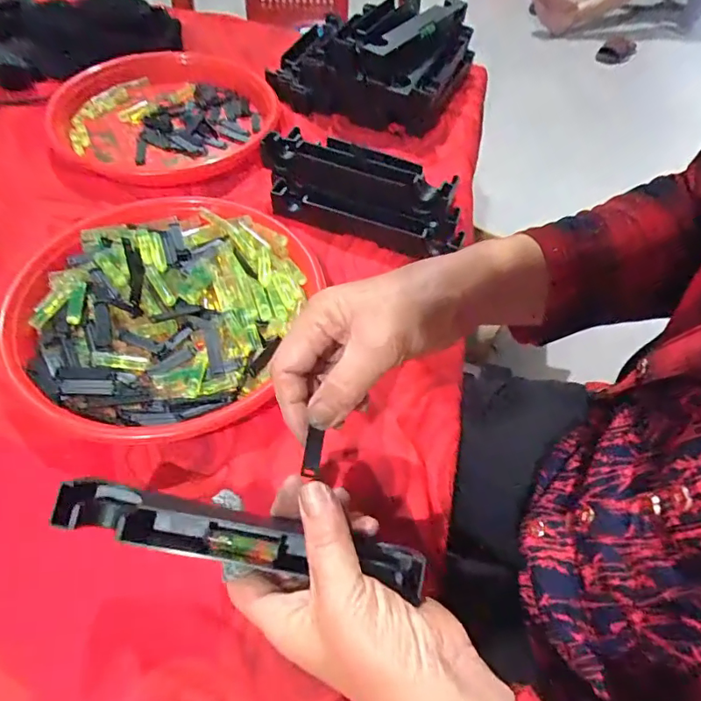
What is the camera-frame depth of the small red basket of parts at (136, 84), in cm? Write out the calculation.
Edge pixels: (45, 116), (281, 116)
Real size across the line of sight ~ 26.2 cm
Apparent size = 281 - 45 = 236 px
Focal length ~ 500 px
Distance from the camera = focal length * real size / apparent size = 500 * 26.2 / 236 = 55.5 cm
